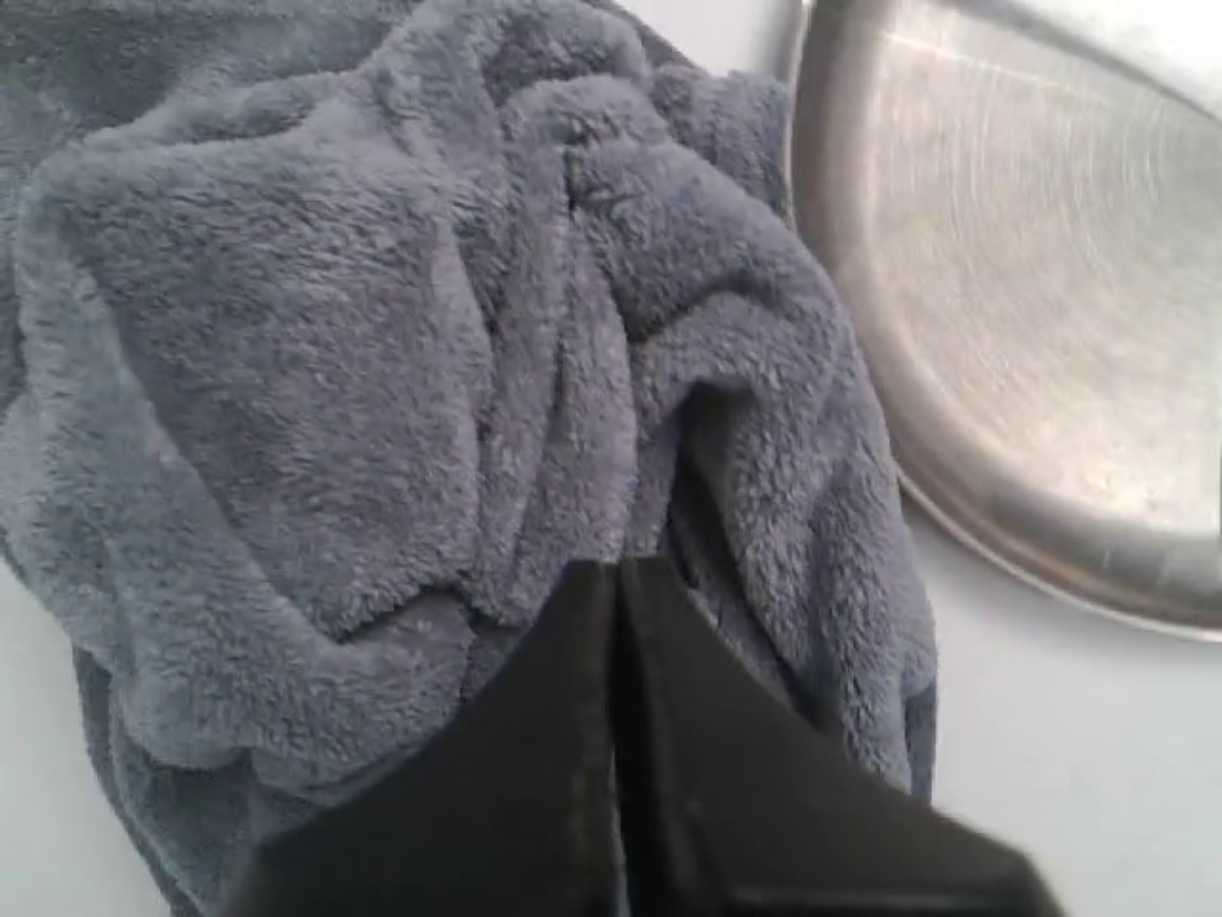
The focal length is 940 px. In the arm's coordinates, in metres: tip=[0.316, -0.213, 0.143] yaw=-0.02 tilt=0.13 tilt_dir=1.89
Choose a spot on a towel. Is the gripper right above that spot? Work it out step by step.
Towel: at (405, 306)
Where the gripper would land: (632, 457)
Error right in the image: about -0.048 m
Error up in the image: about 0.034 m
Image right, in the arm's axes = (cos(yaw), sin(yaw)) = (cos(-0.02), sin(-0.02)) = (1.000, -0.020)
Image up, in the arm's axes = (-sin(yaw), cos(yaw)) = (0.020, 1.000)
Move = error right * image right + error up * image up = -0.048 * (1.000, -0.020) + 0.034 * (0.020, 1.000) = (-0.047, 0.035) m
Goal = tip + move = (0.316, -0.213) + (-0.047, 0.035) = (0.269, -0.178) m
Distance to move = sqrt((-0.047)^2 + 0.035^2) = 0.059 m
Lined up (within 0.02 m)? 0.059 >= 0.02, so no
